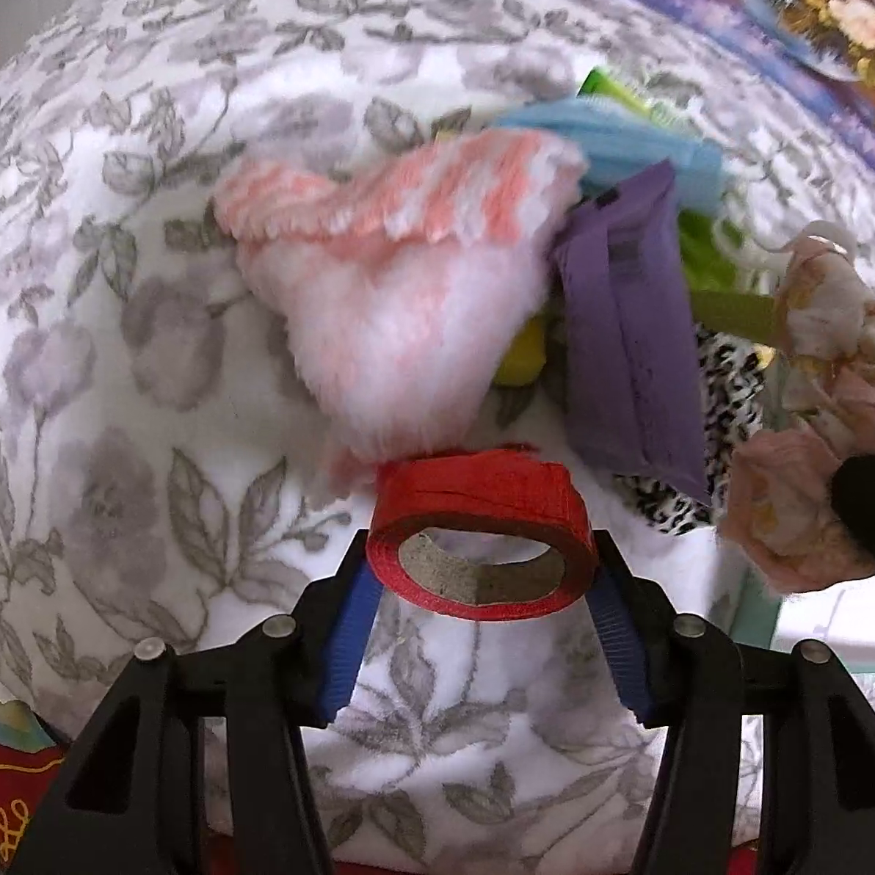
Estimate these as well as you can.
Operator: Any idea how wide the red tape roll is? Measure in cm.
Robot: 5.0 cm
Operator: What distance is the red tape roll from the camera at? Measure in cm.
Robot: 9.4 cm
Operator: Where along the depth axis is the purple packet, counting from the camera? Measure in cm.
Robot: 13.1 cm
